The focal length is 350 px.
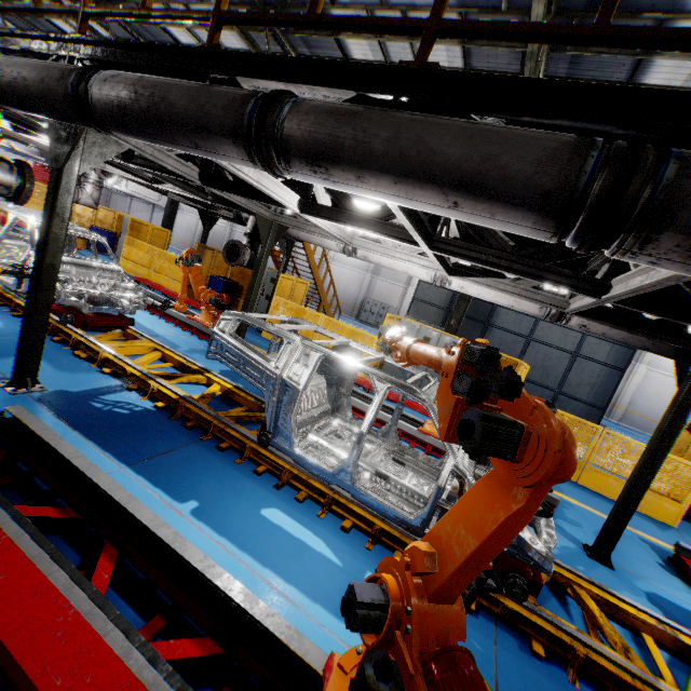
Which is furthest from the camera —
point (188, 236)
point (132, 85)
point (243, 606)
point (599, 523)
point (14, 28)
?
point (188, 236)

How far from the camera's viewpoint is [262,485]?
4281mm

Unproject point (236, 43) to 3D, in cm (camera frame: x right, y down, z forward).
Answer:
(-379, -1053, 1205)

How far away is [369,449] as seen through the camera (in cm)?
549

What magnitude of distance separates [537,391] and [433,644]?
17.0 meters

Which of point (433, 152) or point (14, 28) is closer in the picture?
point (433, 152)

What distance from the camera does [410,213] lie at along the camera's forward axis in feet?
10.9

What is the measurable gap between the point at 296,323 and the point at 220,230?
112ft

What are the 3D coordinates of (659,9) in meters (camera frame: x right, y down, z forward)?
(5.71, -6.12, 6.29)

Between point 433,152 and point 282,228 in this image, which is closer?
point 433,152

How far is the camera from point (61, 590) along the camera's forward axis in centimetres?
208

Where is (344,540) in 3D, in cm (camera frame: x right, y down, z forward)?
(-1, 217, 385)

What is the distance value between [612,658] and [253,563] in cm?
343

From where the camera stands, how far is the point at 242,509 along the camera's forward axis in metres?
3.78

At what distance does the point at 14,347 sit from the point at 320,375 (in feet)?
15.9

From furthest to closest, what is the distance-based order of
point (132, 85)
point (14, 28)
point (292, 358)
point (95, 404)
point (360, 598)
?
point (14, 28)
point (95, 404)
point (292, 358)
point (132, 85)
point (360, 598)

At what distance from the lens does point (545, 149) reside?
1.61 m

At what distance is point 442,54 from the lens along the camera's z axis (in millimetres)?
9211

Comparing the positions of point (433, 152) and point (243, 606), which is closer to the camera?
point (433, 152)

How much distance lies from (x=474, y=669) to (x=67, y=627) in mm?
1971

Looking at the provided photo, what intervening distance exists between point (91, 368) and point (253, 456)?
3254 mm

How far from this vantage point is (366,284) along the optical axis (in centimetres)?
2945

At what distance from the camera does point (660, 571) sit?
562cm
